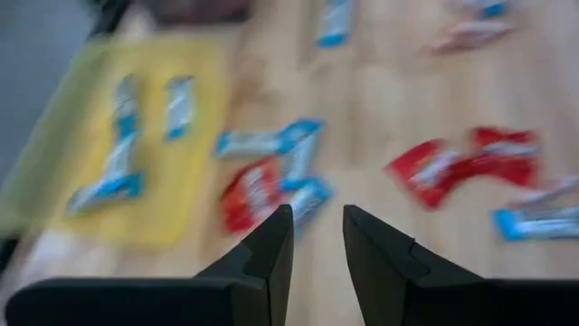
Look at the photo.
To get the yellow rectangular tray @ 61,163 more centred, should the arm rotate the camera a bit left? Yes.
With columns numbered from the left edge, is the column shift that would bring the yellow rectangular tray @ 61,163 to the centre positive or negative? Positive.
